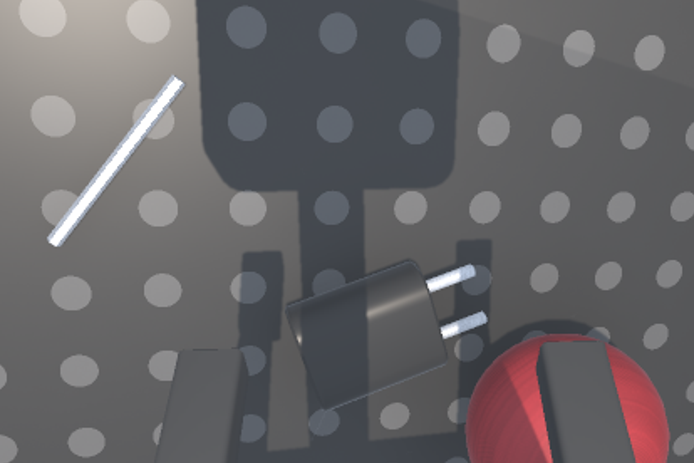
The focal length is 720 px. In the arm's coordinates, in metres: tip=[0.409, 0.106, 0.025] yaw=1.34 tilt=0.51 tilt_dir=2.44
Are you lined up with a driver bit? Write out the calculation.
Driver bit: at (116, 160)
Going straight down, the gripper lands at: (295, 190)
Error right in the picture ~ -0.052 m
Error up in the picture ~ 0.015 m
Picture right, in the arm's axes = (cos(yaw), sin(yaw)) = (cos(1.34), sin(1.34)) = (0.229, 0.973)
Picture up, in the arm's axes = (-sin(yaw), cos(yaw)) = (-0.973, 0.229)
Move = error right * picture right + error up * picture up = -0.052 * (0.229, 0.973) + 0.015 * (-0.973, 0.229) = (-0.027, -0.047) m
Target = tip + move = (0.409, 0.106) + (-0.027, -0.047) = (0.382, 0.059) m
Distance to move = sqrt((-0.027)**2 + (-0.047)**2) = 0.054 m
Lined up (within 0.02 m)? 0.054 >= 0.02, so no
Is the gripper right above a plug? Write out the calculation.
Plug: at (374, 332)
Going straight down, the gripper lands at: (295, 190)
Error right in the picture ~ 0.020 m
Error up in the picture ~ -0.044 m
Picture right, in the arm's axes = (cos(yaw), sin(yaw)) = (cos(1.34), sin(1.34)) = (0.229, 0.973)
Picture up, in the arm's axes = (-sin(yaw), cos(yaw)) = (-0.973, 0.229)
Move = error right * picture right + error up * picture up = 0.020 * (0.229, 0.973) + (-0.044) * (-0.973, 0.229) = (0.047, 0.009) m
Target = tip + move = (0.409, 0.106) + (0.047, 0.009) = (0.456, 0.115) m
Distance to move = sqrt(0.047**2 + 0.009**2) = 0.048 m
Lined up (within 0.02 m)? 0.048 >= 0.02, so no
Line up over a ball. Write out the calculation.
Ball: at (522, 436)
Going straight down, the gripper lands at: (295, 190)
Error right in the picture ~ 0.059 m
Error up in the picture ~ -0.071 m
Picture right, in the arm's axes = (cos(yaw), sin(yaw)) = (cos(1.34), sin(1.34)) = (0.229, 0.973)
Picture up, in the arm's axes = (-sin(yaw), cos(yaw)) = (-0.973, 0.229)
Move = error right * picture right + error up * picture up = 0.059 * (0.229, 0.973) + (-0.071) * (-0.973, 0.229) = (0.083, 0.041) m
Target = tip + move = (0.409, 0.106) + (0.083, 0.041) = (0.492, 0.147) m
Distance to move = sqrt(0.083**2 + 0.041**2) = 0.093 m
Lined up before moving (within 0.02 m)? 0.093 >= 0.02, so no
